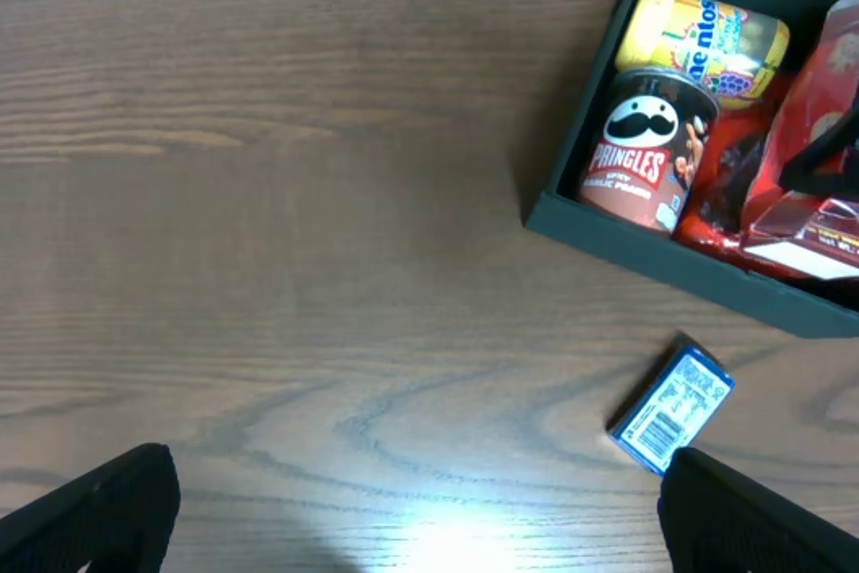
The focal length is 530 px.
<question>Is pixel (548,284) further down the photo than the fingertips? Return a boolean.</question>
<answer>False.</answer>
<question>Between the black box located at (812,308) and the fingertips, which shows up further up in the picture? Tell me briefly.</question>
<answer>The black box located at (812,308) is further up in the picture.</answer>
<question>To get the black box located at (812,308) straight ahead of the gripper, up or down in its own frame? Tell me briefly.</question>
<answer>Move down.</answer>
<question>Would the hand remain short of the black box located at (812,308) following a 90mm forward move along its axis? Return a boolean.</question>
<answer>true</answer>
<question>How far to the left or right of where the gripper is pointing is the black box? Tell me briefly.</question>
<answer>Around 217mm to the right.</answer>
